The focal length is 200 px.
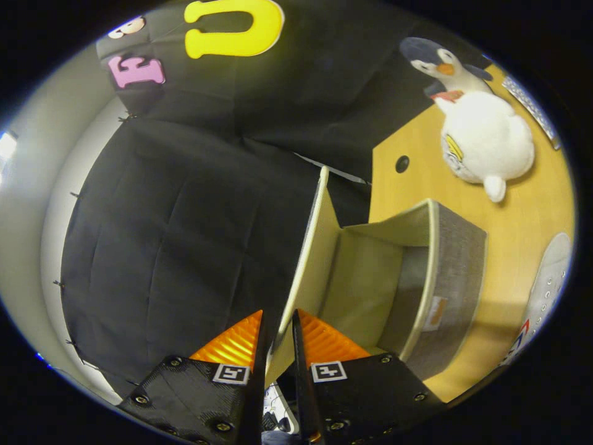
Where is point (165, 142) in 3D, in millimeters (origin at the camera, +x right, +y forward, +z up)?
(-693, 850, 511)

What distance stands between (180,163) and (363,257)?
953 mm

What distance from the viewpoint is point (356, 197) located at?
1004 mm

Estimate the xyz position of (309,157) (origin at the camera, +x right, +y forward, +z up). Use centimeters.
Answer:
(7.0, 96.7, 37.0)

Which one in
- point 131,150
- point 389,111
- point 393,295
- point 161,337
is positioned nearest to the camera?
point 393,295

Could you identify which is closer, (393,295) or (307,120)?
(393,295)

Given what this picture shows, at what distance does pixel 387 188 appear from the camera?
0.540 metres

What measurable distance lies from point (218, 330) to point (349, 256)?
77.9cm

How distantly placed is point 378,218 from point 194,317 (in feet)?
2.833

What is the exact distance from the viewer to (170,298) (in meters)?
0.718

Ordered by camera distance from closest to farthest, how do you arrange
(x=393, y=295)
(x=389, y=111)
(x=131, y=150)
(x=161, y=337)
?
(x=393, y=295)
(x=389, y=111)
(x=161, y=337)
(x=131, y=150)

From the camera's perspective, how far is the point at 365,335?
32.3cm

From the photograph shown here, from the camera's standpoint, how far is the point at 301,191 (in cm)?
94.1

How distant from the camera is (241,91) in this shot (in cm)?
57.0

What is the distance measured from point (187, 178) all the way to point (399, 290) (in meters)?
0.963

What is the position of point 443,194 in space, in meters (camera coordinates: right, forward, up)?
(0.301, 0.329, 0.069)

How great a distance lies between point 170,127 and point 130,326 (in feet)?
4.093

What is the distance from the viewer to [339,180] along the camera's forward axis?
1.001 meters

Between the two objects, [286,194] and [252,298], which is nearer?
[252,298]

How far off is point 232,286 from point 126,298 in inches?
22.60

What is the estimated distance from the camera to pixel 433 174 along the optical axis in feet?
1.208

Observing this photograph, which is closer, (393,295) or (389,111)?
(393,295)

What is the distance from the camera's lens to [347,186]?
1.004 metres
